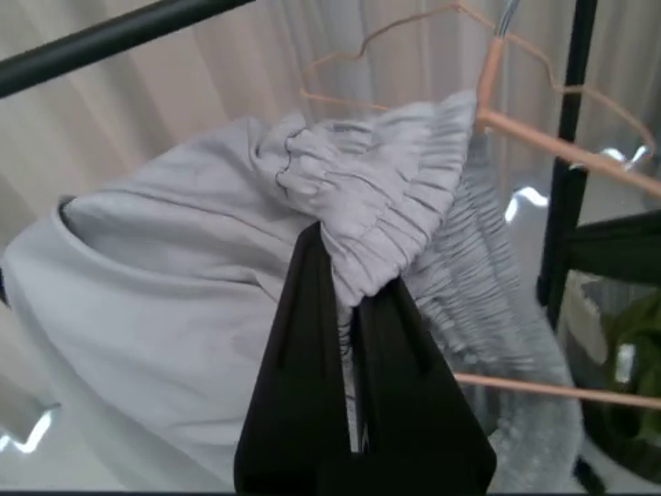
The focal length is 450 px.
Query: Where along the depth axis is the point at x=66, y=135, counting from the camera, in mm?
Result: It's roughly 1018 mm from the lens.
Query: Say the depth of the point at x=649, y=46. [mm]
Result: 1584 mm from the camera.
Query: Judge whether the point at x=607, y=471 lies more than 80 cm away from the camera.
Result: Yes
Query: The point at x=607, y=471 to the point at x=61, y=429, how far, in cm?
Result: Just about 157.0 cm.
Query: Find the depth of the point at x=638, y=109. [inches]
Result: Depth: 66.7 in.
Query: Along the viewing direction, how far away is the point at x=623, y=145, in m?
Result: Its depth is about 1.790 m.
